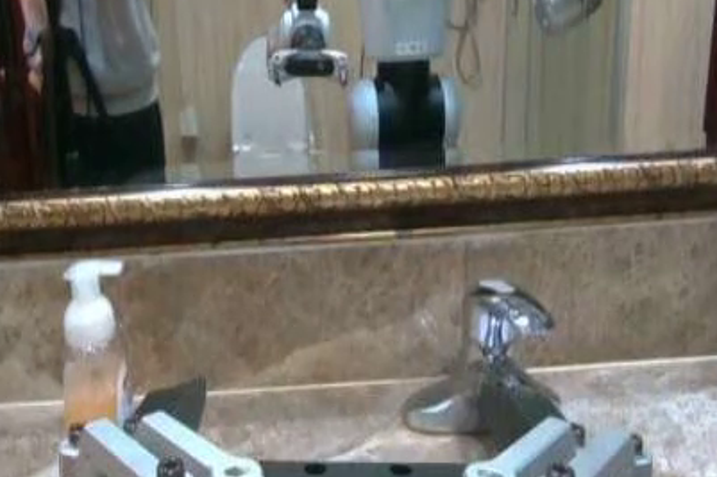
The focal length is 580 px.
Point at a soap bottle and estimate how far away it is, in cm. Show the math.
Pixel: (95, 345)
Edges: (66, 347), (123, 345)
Span in the image = sqrt((123 - 66)^2 + (347 - 345)^2) = 57 px
True span ≈ 4.5 cm
Distance from the camera = focal length * true span / span in the image = 580 * 4.5 / 57 = 45.8 cm
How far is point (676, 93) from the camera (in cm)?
194.8
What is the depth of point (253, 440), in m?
0.549
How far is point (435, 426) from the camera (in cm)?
56.3
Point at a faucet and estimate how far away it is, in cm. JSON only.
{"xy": [476, 395], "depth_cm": 54.9}
